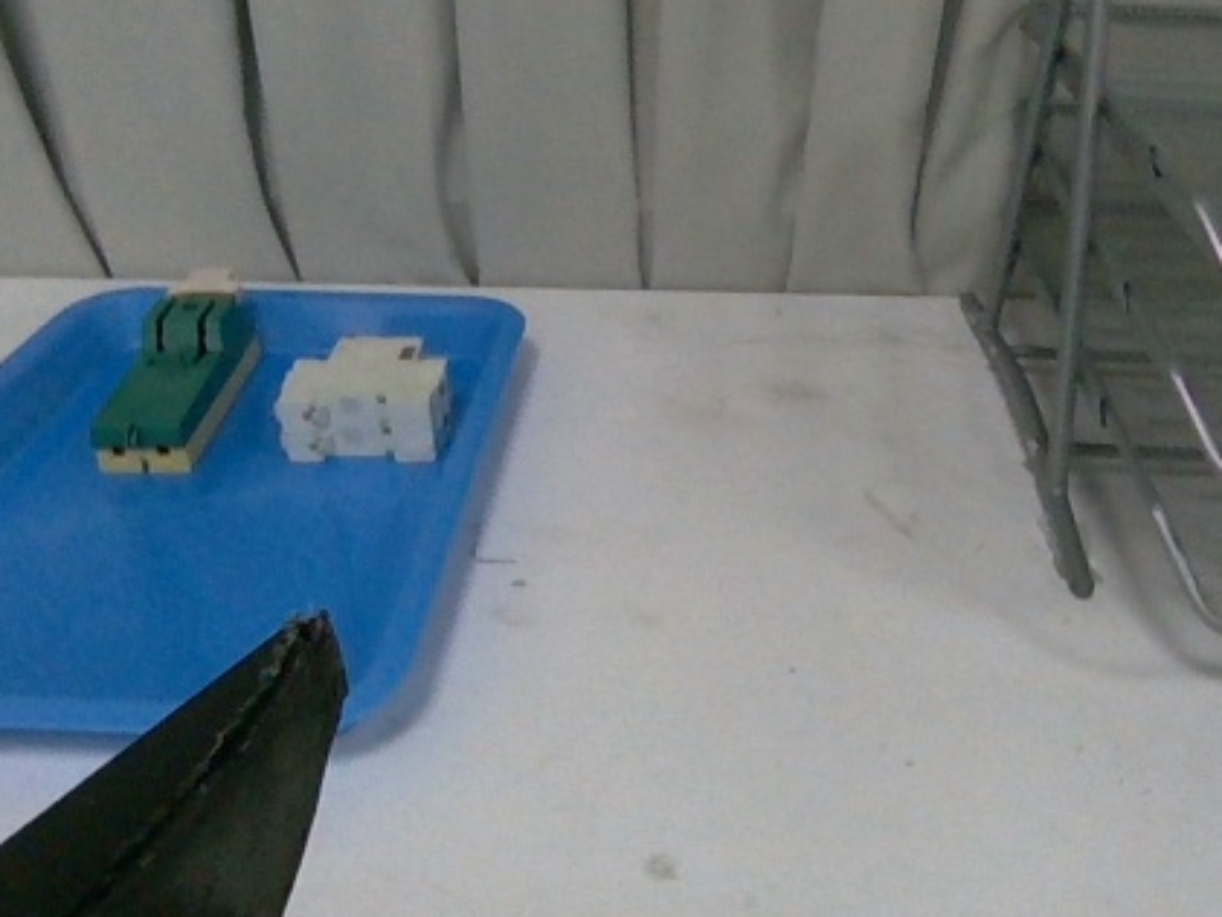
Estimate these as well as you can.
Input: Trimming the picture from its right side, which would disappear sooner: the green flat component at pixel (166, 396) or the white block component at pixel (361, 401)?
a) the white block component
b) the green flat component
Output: a) the white block component
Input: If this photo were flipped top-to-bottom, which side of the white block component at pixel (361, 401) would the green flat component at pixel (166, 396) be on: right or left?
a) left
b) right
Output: a) left
